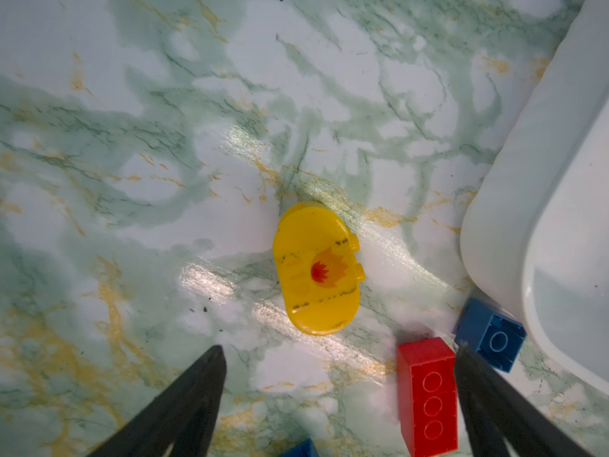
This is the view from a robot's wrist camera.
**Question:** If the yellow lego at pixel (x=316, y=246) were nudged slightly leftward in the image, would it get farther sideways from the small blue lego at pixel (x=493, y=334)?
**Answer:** yes

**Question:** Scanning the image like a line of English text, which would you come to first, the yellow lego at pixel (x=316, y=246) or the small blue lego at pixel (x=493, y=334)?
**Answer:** the yellow lego

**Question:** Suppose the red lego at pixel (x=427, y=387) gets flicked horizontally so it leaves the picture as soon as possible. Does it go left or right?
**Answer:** right

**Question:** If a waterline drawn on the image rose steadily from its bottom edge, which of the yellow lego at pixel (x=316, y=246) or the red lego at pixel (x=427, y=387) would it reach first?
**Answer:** the red lego

